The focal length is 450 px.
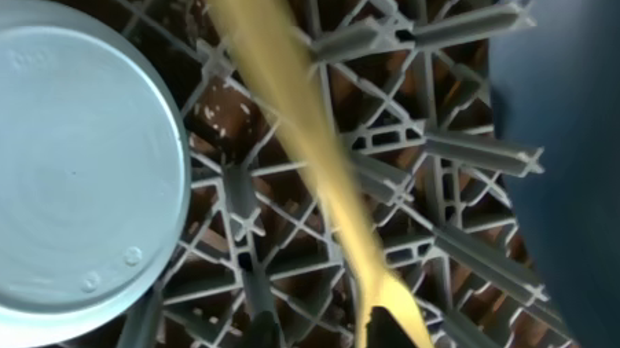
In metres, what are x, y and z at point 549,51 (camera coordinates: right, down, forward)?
(0.091, -0.047, 0.169)

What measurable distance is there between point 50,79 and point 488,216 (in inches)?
8.84

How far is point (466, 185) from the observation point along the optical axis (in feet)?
0.81

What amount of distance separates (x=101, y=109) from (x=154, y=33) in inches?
3.29

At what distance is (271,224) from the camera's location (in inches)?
8.97

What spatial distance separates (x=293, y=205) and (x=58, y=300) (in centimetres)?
12.4

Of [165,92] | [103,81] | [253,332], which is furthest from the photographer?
[165,92]

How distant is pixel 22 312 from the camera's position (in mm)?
114

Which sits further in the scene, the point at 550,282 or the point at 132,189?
the point at 550,282

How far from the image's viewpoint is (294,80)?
8.03 inches

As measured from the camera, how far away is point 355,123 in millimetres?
228

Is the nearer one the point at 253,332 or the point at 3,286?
the point at 253,332

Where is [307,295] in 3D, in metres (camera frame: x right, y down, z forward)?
(-0.001, 0.066, 0.240)

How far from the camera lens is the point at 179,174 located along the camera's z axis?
16.1 cm

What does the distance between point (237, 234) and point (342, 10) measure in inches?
4.77

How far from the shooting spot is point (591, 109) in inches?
6.40

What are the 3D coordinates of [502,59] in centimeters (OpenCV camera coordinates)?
(8.1, -4.8, 18.7)

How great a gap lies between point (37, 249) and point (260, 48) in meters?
0.12

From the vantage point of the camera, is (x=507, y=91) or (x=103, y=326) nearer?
(x=507, y=91)

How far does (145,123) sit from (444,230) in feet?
0.55

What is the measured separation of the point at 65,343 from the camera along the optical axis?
0.21 m

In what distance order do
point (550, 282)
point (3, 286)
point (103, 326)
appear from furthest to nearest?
point (103, 326) → point (550, 282) → point (3, 286)

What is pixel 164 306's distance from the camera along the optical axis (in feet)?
0.72
